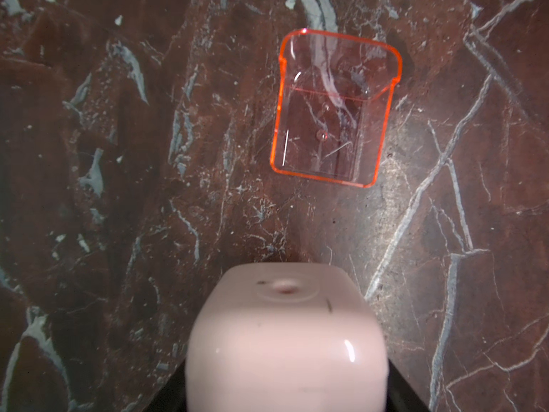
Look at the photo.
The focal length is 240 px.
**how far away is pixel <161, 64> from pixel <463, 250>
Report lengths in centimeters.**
20.6

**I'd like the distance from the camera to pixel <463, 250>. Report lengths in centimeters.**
13.8

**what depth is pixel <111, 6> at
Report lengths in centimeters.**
14.4

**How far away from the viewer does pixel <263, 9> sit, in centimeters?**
14.0

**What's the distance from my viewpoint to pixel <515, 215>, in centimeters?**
13.6

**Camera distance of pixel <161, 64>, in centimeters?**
14.3

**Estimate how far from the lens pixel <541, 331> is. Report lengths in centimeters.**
13.7

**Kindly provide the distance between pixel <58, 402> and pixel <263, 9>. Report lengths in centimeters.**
25.1

